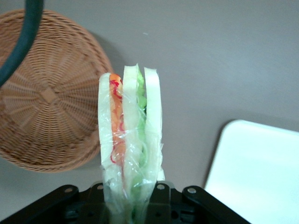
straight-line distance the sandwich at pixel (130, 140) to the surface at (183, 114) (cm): 26.2
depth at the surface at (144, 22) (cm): 33.8
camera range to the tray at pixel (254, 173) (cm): 37.3
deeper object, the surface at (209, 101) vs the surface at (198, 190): surface at (209, 101)
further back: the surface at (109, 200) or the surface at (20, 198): surface at (20, 198)
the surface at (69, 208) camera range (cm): 10.3
